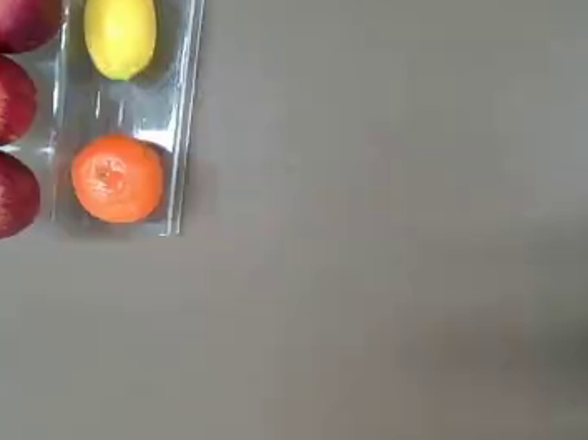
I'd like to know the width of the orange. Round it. approximately 7 cm
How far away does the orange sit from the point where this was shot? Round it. approximately 53 cm
